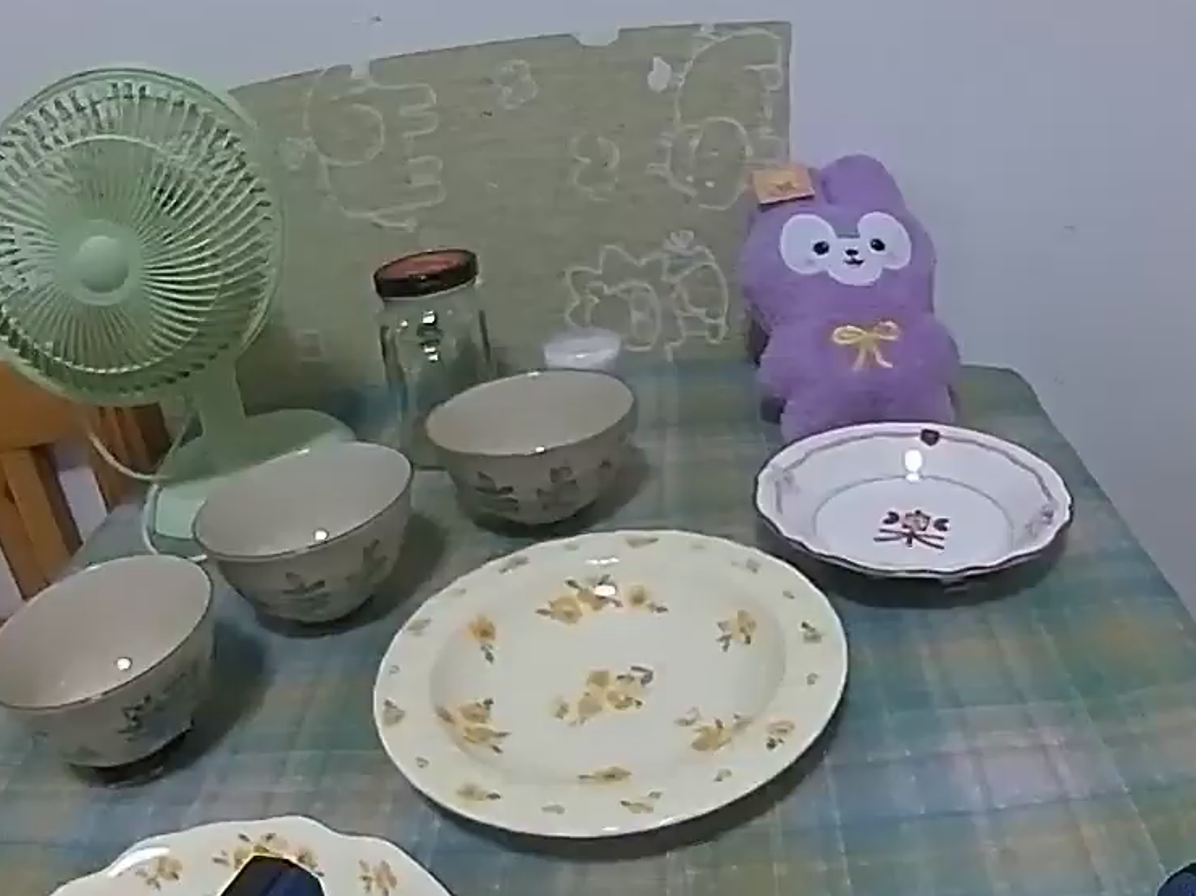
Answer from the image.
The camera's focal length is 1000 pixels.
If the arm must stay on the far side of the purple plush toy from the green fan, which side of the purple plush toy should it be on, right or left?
right
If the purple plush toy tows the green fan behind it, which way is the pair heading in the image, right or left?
right
